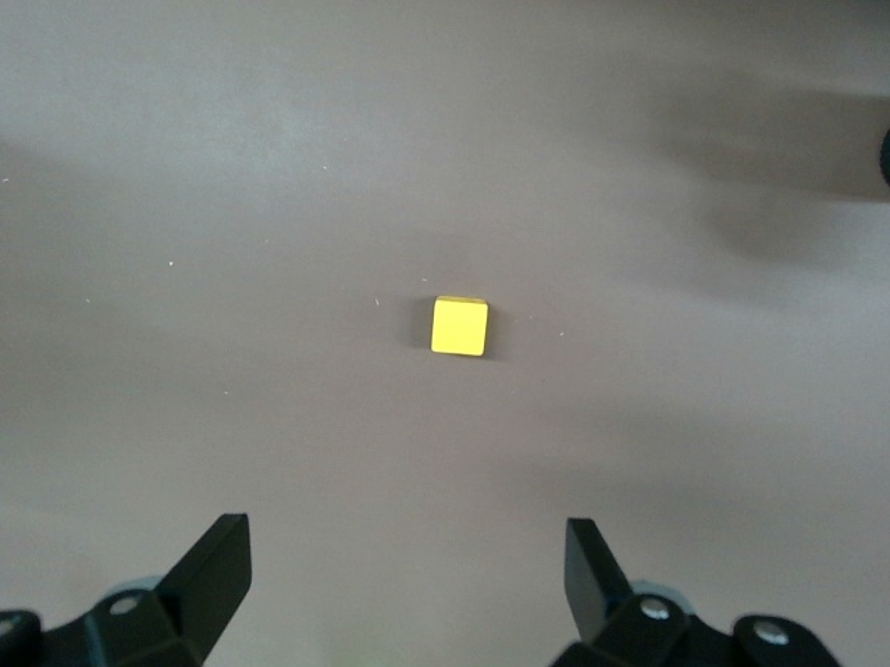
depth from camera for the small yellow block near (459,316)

0.510 meters

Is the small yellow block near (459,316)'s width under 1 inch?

Nope

